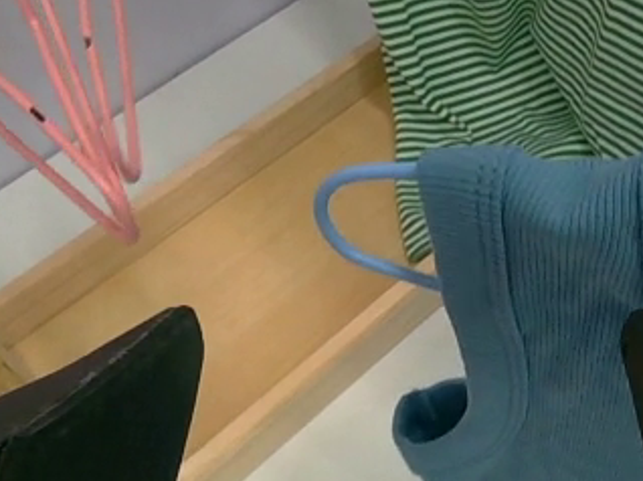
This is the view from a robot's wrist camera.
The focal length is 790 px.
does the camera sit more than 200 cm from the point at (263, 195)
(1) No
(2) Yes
(1)
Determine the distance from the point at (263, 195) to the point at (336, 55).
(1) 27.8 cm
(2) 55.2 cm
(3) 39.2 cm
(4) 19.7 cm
(4)
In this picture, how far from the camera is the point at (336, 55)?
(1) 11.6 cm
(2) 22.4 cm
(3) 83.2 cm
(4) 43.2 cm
(3)
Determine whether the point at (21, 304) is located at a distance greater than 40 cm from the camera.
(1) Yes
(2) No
(1)
